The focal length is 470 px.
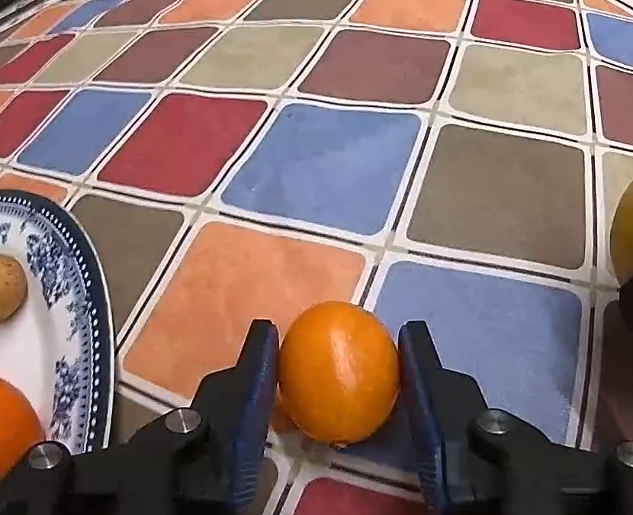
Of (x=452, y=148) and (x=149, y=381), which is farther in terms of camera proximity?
(x=452, y=148)

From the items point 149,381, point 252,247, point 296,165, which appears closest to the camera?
point 149,381

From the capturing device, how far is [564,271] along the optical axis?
0.14 m

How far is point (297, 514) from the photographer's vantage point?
0.379 ft

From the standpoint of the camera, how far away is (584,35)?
22.8 cm

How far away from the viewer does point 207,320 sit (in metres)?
0.15

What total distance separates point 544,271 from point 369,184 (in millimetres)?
74

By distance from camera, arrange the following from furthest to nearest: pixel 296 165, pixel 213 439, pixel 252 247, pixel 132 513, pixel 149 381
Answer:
1. pixel 296 165
2. pixel 252 247
3. pixel 149 381
4. pixel 213 439
5. pixel 132 513

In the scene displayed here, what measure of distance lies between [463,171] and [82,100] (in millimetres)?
229

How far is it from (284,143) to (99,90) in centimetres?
14.7

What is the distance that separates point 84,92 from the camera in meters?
0.26

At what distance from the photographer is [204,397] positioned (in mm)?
97

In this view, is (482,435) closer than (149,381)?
Yes

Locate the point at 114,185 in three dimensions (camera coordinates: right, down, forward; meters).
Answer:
(-0.095, -0.032, 0.204)

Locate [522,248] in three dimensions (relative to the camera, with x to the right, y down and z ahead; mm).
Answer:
(72, -2, 153)

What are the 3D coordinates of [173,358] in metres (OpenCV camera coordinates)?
(-0.047, 0.034, 0.148)

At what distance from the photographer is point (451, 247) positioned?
0.16 m

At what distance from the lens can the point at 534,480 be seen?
2.57 inches

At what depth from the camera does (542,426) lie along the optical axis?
0.385 feet

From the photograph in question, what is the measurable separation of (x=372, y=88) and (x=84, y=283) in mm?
157

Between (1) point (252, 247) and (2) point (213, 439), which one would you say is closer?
(2) point (213, 439)

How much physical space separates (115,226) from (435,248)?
13.0 centimetres

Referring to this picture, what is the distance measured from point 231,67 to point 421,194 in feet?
0.47
